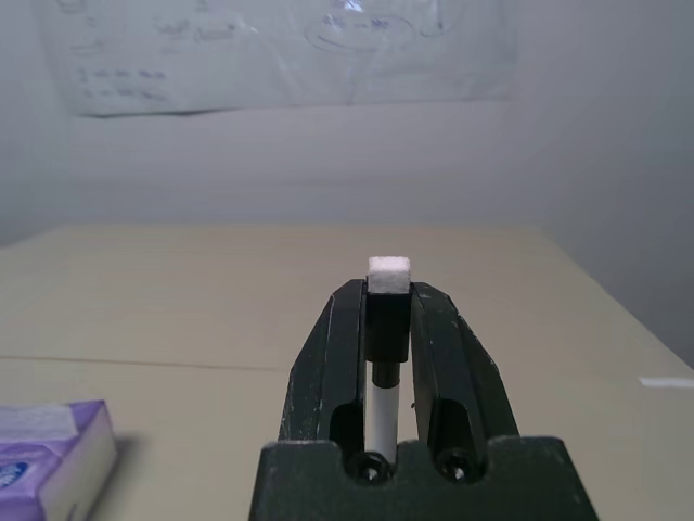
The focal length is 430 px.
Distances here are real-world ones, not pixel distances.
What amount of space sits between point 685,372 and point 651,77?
865mm

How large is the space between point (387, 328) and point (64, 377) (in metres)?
0.522

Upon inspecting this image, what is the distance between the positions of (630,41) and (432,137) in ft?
1.647

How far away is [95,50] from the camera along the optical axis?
1.142m

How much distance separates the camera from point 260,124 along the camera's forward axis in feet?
3.789

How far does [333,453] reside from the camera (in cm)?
6.2

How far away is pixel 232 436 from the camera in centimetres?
40.6

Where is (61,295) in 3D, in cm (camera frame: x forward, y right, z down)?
(74.3, -48.9, 5.9)

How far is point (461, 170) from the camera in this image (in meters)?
1.141

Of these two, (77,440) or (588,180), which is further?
(588,180)

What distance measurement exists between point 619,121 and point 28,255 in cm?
147.1

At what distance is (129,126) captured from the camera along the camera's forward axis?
1212 millimetres

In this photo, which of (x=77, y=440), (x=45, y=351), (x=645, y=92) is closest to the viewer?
(x=77, y=440)

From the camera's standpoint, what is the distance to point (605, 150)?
1.097 meters

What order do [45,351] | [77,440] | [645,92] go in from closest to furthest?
[77,440], [45,351], [645,92]

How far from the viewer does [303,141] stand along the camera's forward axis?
1.158m

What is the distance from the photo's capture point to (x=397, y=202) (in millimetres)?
1187

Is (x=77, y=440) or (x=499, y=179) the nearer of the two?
(x=77, y=440)

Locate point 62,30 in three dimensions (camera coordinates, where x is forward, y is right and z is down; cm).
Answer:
(113.4, -74.6, -62.1)

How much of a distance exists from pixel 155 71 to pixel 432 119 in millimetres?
752

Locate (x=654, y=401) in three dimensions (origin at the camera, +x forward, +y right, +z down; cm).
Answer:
(44.0, 32.8, 14.5)

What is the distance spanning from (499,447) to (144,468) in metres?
0.397

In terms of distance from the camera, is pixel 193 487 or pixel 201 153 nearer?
pixel 193 487
